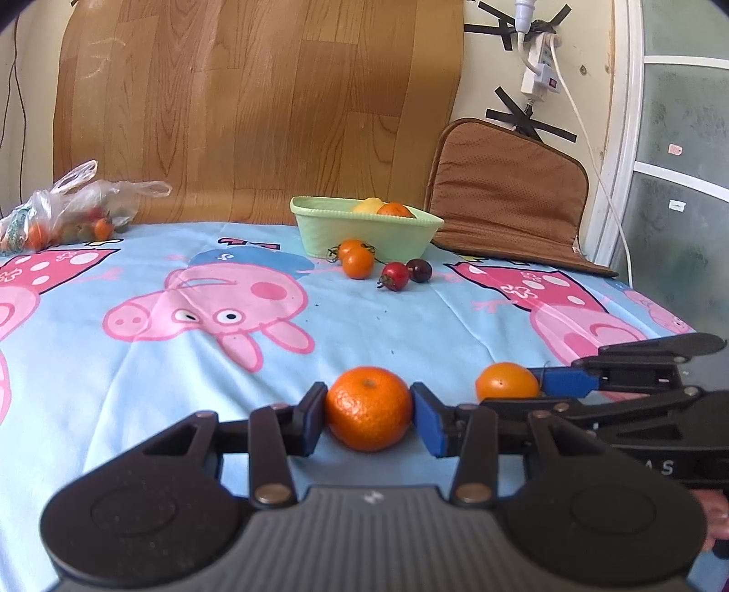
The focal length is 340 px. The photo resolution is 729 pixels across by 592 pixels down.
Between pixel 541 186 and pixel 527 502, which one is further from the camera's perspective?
pixel 541 186

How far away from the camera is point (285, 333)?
0.214 meters

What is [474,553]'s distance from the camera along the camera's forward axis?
1.64 inches

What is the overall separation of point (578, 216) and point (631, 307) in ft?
1.183

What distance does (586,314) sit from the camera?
0.321 metres

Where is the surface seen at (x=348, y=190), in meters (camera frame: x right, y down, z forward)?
(-0.042, -0.210, 0.555)

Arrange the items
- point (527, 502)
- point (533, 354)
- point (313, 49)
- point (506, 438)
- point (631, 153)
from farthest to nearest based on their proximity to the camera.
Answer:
point (631, 153)
point (313, 49)
point (533, 354)
point (506, 438)
point (527, 502)

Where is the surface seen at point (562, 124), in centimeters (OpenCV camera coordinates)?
(39.5, -39.5, 54.9)

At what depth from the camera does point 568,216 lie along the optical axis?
633 mm

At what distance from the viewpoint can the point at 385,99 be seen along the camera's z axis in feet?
1.547

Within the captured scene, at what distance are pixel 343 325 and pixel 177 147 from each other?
18.68 inches

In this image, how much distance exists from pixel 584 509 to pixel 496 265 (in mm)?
417

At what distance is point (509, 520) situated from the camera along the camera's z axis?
0.048m

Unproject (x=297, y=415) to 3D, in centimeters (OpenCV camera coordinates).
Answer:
(-2.6, 3.5, 11.2)

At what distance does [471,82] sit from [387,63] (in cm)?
16.5

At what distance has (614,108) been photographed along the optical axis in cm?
52.5

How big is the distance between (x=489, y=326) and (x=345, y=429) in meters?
0.167

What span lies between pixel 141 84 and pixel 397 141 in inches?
18.54

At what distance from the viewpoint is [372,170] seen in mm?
544

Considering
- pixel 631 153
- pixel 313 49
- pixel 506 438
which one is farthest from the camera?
pixel 631 153

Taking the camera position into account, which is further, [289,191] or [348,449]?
[289,191]

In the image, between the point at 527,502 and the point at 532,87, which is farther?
the point at 532,87

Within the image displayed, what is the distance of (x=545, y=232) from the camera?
0.630 meters
